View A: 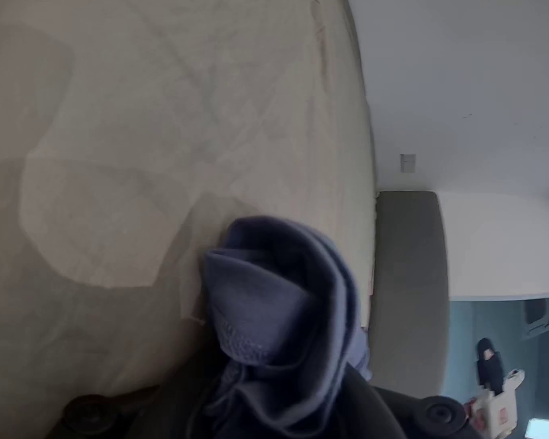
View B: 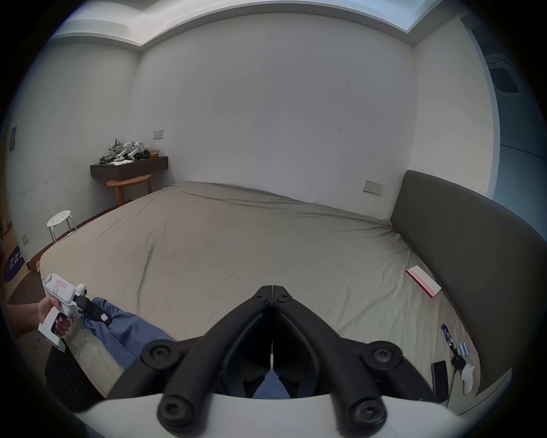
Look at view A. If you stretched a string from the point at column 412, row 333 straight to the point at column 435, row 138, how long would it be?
about 1196mm

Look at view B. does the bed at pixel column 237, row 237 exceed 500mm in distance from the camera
yes

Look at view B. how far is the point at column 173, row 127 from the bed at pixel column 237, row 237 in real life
about 1440mm

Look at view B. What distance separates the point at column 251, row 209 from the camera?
about 1029mm

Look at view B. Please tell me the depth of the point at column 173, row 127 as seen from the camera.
about 1274mm

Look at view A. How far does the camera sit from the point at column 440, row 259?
about 1166mm

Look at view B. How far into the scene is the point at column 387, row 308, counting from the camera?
about 417mm

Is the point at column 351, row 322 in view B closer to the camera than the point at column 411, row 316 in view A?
yes

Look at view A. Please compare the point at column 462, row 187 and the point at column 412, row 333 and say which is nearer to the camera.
the point at column 412, row 333

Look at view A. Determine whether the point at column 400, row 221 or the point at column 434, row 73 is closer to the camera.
the point at column 434, row 73

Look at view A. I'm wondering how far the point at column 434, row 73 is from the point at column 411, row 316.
about 1346mm

